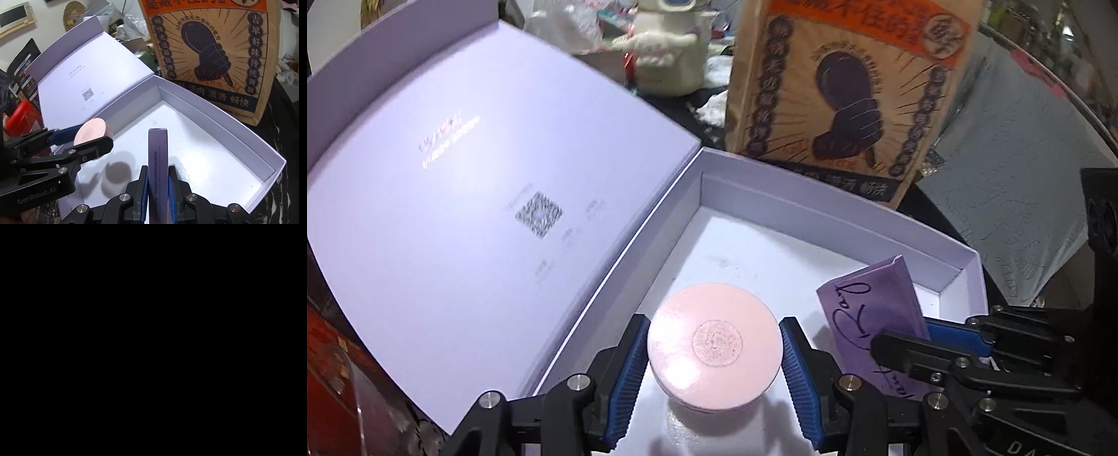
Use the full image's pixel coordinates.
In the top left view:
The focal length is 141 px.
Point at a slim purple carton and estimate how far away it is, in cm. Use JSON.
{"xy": [158, 159], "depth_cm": 10.2}
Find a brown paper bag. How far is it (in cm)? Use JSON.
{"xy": [209, 45], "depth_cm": 12.6}
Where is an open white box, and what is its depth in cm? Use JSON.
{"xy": [238, 125], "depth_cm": 12.0}
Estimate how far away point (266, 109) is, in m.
0.174
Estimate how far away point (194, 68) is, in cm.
16.3
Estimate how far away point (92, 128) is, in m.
0.149
